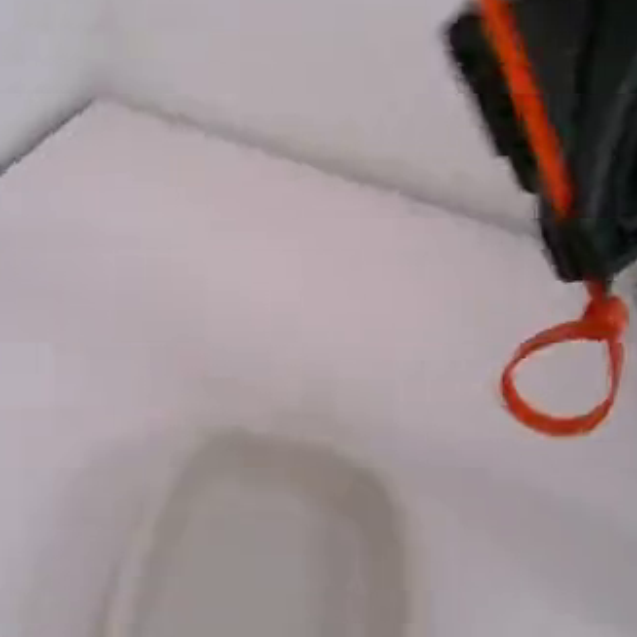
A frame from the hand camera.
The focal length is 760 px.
How far forward is the strap at pixel (602, 320), measured from the fingertips along where the gripper points?
~6.8cm.
How much farther forward along the gripper's pointing direction is the white shallow plastic dish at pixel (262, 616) than the fingertips?
~21.0cm.
Should the end effector go left or right so it's aligned with the strap at pixel (602, 320)?
Right.
Quick one: lateral offset from the jaws to the white shallow plastic dish?
Left 4.7cm.
